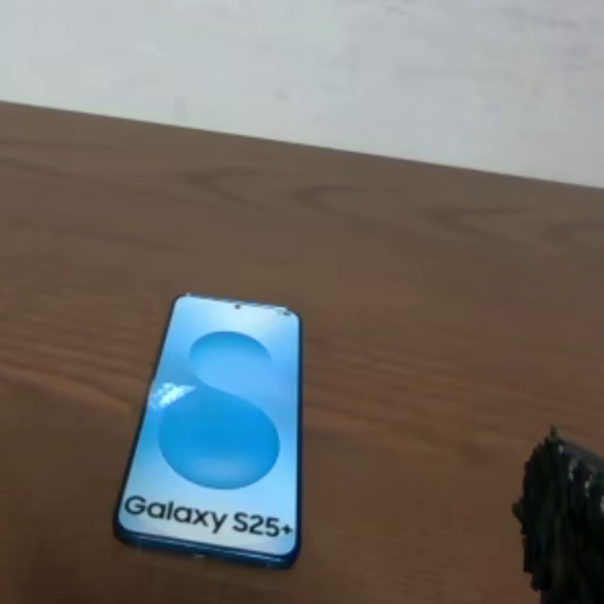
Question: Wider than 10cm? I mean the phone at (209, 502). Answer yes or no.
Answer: No.

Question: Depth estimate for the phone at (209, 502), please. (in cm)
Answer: Maybe 27.2cm.

